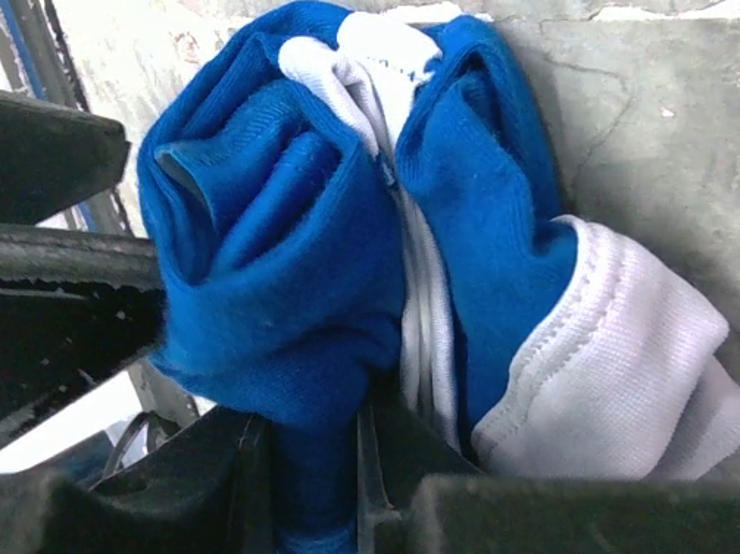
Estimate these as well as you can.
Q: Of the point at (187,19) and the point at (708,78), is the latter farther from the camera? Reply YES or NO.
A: NO
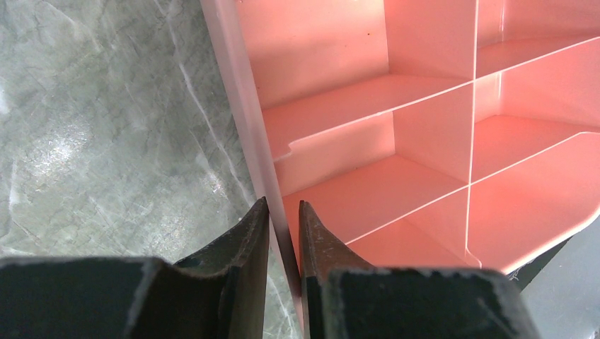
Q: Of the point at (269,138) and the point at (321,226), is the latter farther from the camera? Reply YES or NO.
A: NO
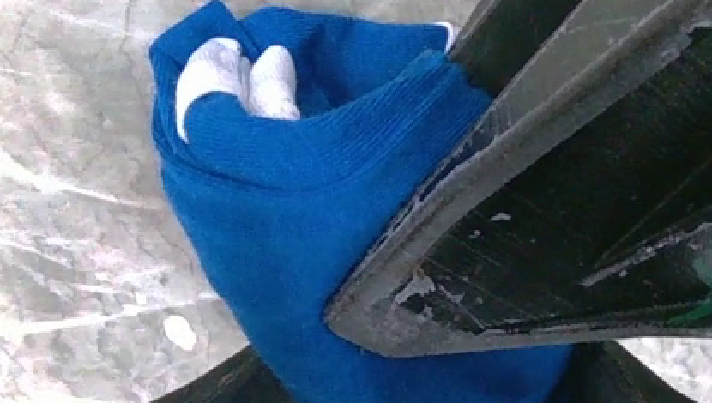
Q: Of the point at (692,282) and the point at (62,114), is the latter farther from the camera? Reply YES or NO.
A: YES
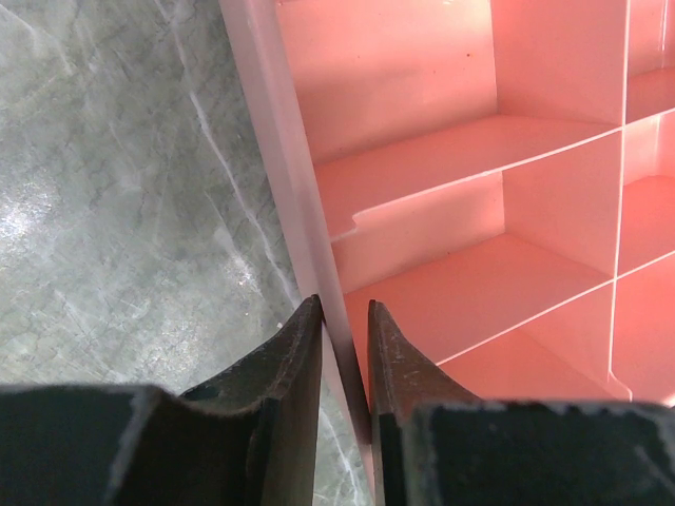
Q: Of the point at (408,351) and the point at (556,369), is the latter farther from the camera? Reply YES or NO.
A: YES
